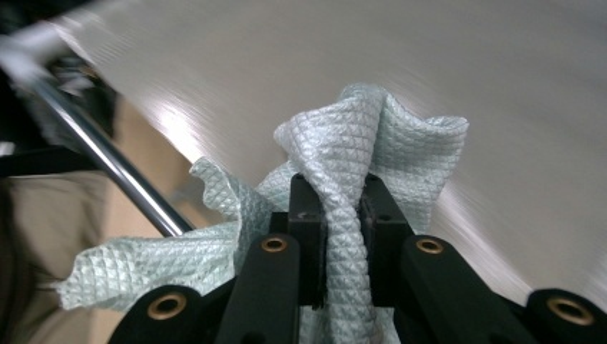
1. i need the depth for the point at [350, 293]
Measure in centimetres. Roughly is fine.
7cm
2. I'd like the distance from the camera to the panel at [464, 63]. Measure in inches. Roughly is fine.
17in
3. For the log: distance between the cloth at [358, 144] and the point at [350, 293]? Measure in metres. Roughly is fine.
0.04m
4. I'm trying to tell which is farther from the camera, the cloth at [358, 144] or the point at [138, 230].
the point at [138, 230]
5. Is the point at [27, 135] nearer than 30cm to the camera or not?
no
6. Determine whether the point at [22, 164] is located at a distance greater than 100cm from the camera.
no
